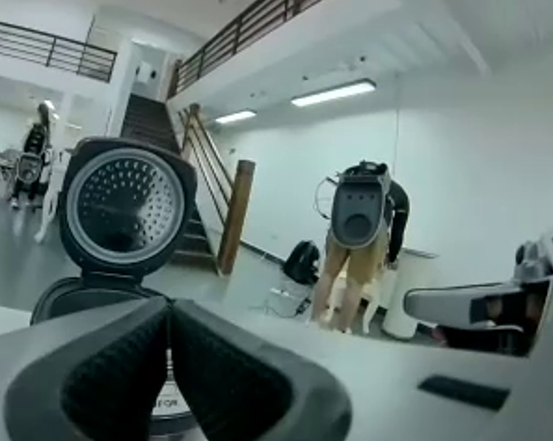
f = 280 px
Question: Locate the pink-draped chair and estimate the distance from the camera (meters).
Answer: not visible

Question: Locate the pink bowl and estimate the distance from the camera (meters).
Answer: not in this picture

